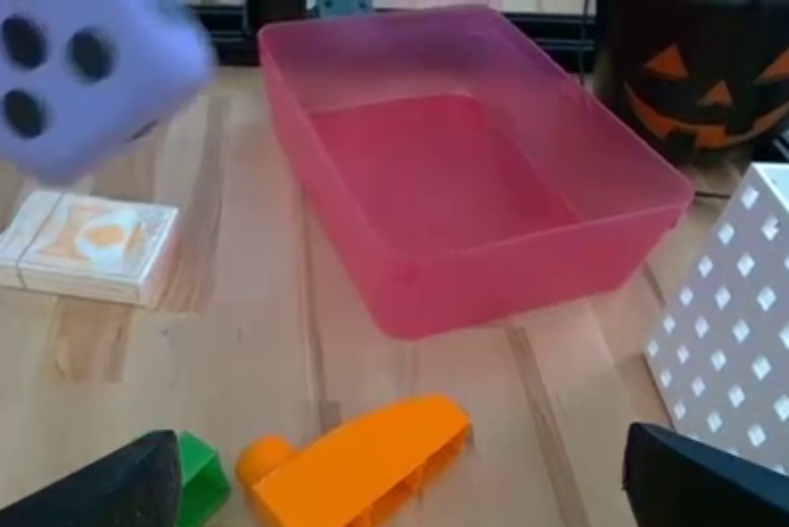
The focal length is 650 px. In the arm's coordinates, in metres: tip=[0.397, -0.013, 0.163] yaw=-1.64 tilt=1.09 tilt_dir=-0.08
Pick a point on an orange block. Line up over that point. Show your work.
Orange block: at (360, 478)
Where the gripper would land: below the picture
Gap right in the picture ≈ -0.008 m
Gap up in the picture ≈ 0.084 m
Picture right, in the arm's axes = (cos(yaw), sin(yaw)) = (cos(-1.64), sin(-1.64)) = (-0.069, -0.998)
Picture up, in the arm's axes = (-sin(yaw), cos(yaw)) = (0.998, -0.069)
Move = gap right × picture right + gap up × picture up = -0.008 × (-0.069, -0.998) + 0.084 × (0.998, -0.069) = (0.084, 0.002) m
New position = tip + move = (0.397, -0.013) + (0.084, 0.002) = (0.481, -0.011) m
Length of the move = √(0.084² + 0.002²) = 0.084 m
Already lined up (within 0.02 m)? 0.084 ≥ 0.02, so no
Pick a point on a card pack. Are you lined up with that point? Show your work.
Card pack: at (82, 251)
Where the gripper would land: below the picture
Gap right in the picture ≈ -0.162 m
Gap up in the picture ≈ 0.224 m
Picture right, in the arm's axes = (cos(yaw), sin(yaw)) = (cos(-1.64), sin(-1.64)) = (-0.069, -0.998)
Picture up, in the arm's axes = (-sin(yaw), cos(yaw)) = (0.998, -0.069)
Move = gap right × picture right + gap up × picture up = -0.162 × (-0.069, -0.998) + 0.224 × (0.998, -0.069) = (0.235, 0.146) m
New position = tip + move = (0.397, -0.013) + (0.235, 0.146) = (0.632, 0.133) m
Length of the move = √(0.235² + 0.146²) = 0.277 m
Lined up (within 0.02 m)? 0.277 ≥ 0.02, so no
